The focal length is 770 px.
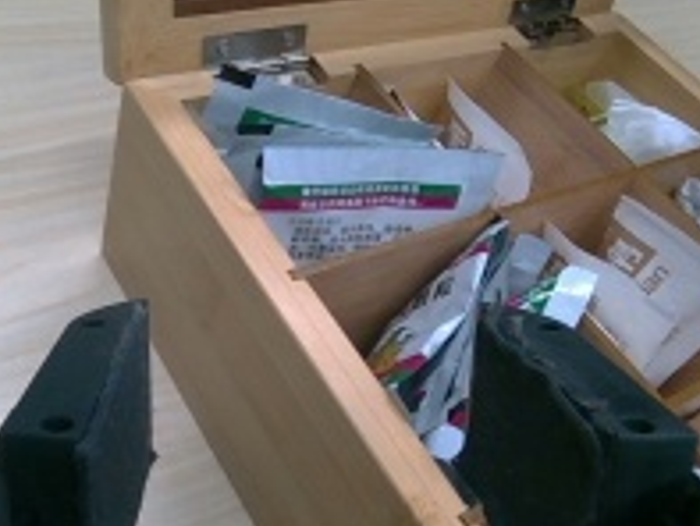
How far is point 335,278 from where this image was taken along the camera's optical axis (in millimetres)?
201

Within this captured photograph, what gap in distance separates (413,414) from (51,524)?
123 millimetres

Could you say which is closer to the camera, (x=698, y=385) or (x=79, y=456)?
(x=79, y=456)

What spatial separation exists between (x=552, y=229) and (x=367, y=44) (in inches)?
3.47

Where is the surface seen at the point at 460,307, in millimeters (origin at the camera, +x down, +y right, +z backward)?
(12, 27, -202)

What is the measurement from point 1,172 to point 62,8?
115 millimetres

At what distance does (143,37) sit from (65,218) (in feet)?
0.28

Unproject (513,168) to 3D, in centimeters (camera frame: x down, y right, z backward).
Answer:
(-3.1, 5.3, -26.9)

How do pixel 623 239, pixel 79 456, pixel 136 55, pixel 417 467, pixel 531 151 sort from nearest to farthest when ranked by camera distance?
pixel 79 456, pixel 417 467, pixel 136 55, pixel 623 239, pixel 531 151

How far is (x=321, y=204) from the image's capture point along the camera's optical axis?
0.21 meters

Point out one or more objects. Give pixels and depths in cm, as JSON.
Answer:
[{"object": "tea box", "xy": [278, 382], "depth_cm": 18.9}]

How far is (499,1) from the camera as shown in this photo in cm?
30.5

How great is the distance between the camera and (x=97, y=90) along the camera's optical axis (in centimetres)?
32.6

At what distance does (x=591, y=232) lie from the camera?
270 mm

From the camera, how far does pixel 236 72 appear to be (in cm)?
21.2

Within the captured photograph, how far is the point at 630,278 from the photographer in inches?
10.54

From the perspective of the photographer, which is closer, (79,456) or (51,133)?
(79,456)

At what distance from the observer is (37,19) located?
34.5cm
